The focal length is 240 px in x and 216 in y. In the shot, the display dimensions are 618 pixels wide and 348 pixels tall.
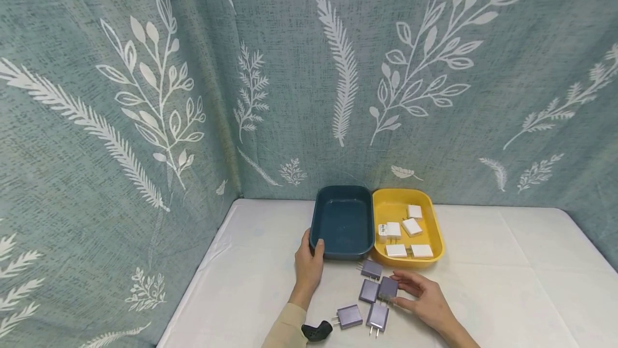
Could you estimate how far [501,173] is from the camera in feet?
1.95

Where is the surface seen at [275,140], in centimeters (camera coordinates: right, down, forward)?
(-10.4, -8.5, 56.3)

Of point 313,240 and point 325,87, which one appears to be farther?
point 313,240

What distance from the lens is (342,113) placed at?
0.49m

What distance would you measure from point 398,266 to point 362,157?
1.017ft

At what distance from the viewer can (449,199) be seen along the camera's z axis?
68.6cm

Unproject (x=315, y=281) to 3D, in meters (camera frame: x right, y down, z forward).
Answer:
(-0.009, 0.273, 0.545)

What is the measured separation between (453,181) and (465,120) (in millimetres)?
206

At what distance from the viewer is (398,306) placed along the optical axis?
20.31 inches

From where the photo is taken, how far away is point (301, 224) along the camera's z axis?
71.7 centimetres

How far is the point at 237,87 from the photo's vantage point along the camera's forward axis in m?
0.50

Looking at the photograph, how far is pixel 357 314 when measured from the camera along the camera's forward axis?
1.635 ft

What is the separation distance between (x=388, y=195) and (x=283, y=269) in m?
0.37

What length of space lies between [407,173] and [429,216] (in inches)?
6.00

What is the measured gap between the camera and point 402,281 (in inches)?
21.80

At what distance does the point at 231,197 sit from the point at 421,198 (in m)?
0.59

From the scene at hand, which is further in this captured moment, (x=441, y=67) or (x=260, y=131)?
(x=260, y=131)

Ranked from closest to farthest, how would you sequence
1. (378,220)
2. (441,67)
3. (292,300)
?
(441,67)
(292,300)
(378,220)

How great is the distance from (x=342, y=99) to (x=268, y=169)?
0.966 ft

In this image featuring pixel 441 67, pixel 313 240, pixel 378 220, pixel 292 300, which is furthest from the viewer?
pixel 378 220

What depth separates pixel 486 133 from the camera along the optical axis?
505 millimetres

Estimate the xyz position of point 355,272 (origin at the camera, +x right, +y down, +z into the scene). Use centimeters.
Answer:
(8.8, 27.0, 58.3)

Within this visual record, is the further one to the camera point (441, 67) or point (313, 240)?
point (313, 240)
